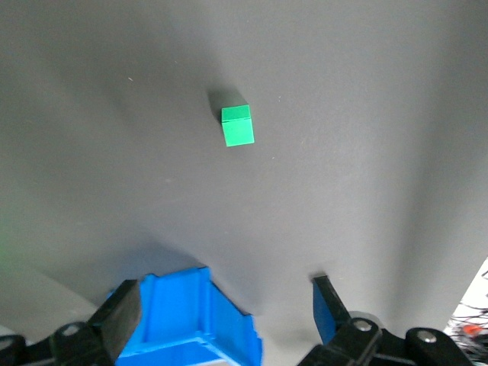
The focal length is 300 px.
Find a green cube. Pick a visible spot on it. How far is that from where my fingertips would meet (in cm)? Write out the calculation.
Where the fingertips would meet: pixel (227, 298), depth ≈ 16.4 cm
Green cube: pixel (236, 117), depth ≈ 34.9 cm
Ahead = object depth - fingertip depth = 34.9 - 16.4 = 18.5 cm
Right of the fingertips ≈ -0.1 cm
Down from the fingertips ≈ -14.3 cm
Straight-line distance = √(ahead² + right² + down²) = √(18.5² + (-0.1)² + (-14.3)²) = 23.4 cm
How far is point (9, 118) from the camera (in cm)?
35.7
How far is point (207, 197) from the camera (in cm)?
47.7
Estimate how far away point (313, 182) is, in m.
0.47
